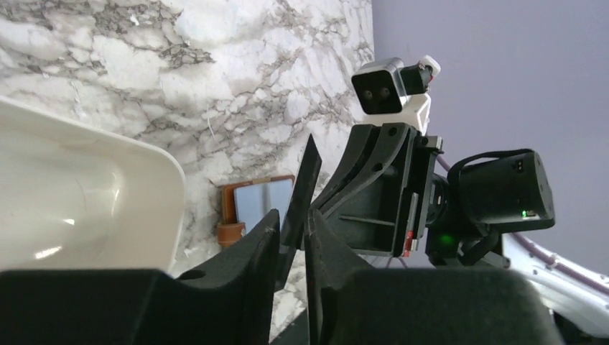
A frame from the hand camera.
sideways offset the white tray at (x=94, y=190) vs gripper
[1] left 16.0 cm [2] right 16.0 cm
1
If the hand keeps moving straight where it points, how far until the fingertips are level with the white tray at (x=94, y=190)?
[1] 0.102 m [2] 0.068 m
2
